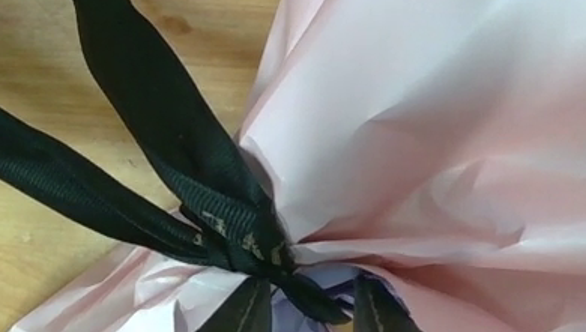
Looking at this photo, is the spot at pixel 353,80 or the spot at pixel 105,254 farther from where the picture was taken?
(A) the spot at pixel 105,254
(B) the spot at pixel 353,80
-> (A)
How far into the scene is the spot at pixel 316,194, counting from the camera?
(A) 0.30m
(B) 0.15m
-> (B)
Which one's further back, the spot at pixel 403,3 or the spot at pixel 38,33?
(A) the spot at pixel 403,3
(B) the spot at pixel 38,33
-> (B)
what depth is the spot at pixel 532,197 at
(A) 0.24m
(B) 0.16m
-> (B)
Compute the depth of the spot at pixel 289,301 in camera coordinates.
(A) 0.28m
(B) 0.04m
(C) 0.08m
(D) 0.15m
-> (D)
